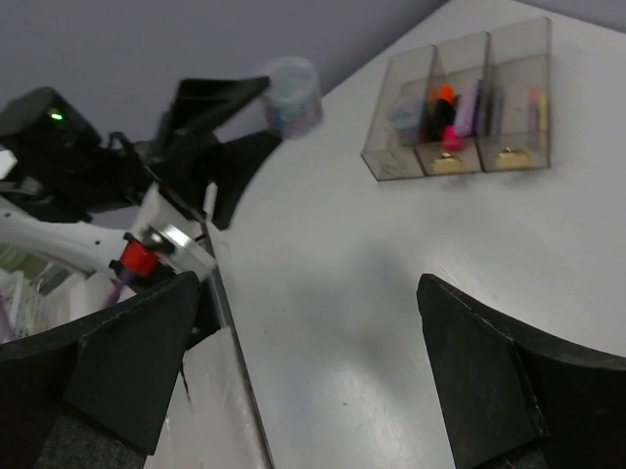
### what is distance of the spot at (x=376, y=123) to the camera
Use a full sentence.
The spot at (x=376, y=123) is at a depth of 59.7 cm.

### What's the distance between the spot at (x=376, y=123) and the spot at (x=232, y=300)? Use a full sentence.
The spot at (x=232, y=300) lies at a distance from the spot at (x=376, y=123) of about 36.0 cm.

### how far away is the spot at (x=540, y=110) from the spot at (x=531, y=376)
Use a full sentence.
Measured point to point, the spot at (x=531, y=376) and the spot at (x=540, y=110) are 55.8 cm apart.

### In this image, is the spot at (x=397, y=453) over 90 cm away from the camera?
no

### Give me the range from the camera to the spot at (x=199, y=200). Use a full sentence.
The camera depth at the spot at (x=199, y=200) is 34.6 cm.

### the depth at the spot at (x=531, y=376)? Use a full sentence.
The distance between the lens and the spot at (x=531, y=376) is 6.7 cm.

